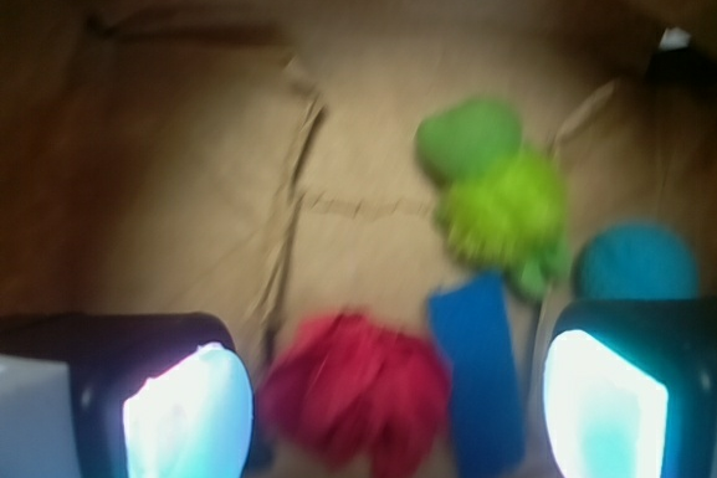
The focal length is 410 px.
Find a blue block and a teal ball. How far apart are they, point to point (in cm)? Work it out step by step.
Blue block: at (479, 379), depth: about 14.2 cm
Teal ball: at (635, 263), depth: about 13.9 cm
Offset in the image plane: about 6.8 cm
Depth offset = 14.2 - 13.9 = 0.3 cm
Total distance = sqrt(offset in the image plane^2 + depth offset^2) = sqrt(6.8^2 + 0.3^2) = 6.8 cm
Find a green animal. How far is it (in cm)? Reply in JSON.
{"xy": [498, 193], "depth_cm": 13.9}
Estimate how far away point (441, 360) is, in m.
0.12
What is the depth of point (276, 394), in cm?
12.5
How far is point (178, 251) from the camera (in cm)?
16.1
